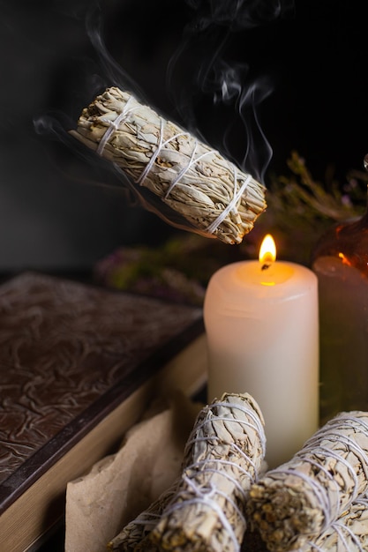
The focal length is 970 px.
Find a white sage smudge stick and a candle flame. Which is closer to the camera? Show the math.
White sage smudge stick: pixel (172, 167), depth ≈ 51.9 cm
Candle flame: pixel (267, 251), depth ≈ 58.2 cm
Depths: 51.9 < 58.2
Answer: white sage smudge stick
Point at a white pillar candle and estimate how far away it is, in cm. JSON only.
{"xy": [267, 346], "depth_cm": 56.5}
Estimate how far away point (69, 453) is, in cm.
55.2
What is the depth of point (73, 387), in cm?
60.8
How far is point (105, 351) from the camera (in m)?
0.654
